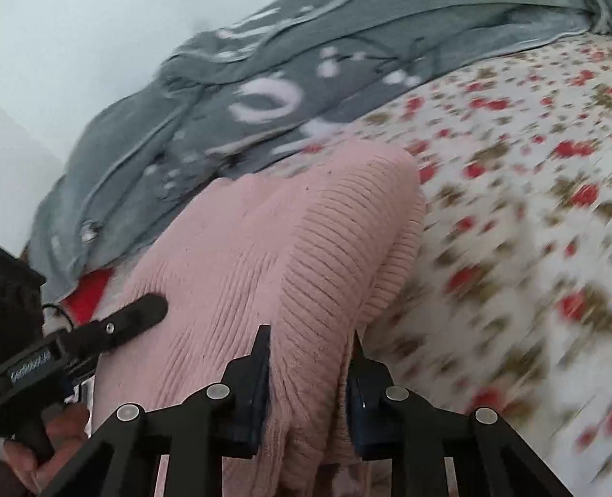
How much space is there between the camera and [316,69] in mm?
309

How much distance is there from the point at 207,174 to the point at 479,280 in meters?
0.442

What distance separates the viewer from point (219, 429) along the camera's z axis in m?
0.069

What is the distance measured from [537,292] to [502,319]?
2.3cm

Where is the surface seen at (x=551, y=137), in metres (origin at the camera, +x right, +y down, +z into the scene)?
(0.177, -0.083, 0.152)

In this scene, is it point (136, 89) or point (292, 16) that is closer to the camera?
point (292, 16)

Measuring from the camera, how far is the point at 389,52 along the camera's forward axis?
273mm

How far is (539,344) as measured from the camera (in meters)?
0.099

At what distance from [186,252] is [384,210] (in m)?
0.134

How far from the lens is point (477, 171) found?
7.29 inches

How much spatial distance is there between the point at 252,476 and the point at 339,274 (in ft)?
0.241

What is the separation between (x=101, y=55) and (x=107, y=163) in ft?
1.481

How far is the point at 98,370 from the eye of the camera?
0.507 ft

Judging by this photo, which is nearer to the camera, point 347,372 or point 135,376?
point 347,372

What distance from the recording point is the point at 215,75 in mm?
372

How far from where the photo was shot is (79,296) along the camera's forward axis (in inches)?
29.03

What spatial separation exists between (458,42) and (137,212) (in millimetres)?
592

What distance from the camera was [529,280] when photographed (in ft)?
0.394

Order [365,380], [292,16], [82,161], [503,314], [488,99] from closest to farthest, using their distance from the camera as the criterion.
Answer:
[365,380]
[503,314]
[488,99]
[292,16]
[82,161]

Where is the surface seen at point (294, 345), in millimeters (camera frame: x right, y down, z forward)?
(-4, 31, 93)

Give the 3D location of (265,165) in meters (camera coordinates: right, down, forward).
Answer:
(-0.057, -0.119, 0.416)

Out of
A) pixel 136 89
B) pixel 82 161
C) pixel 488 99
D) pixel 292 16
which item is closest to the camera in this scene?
pixel 488 99
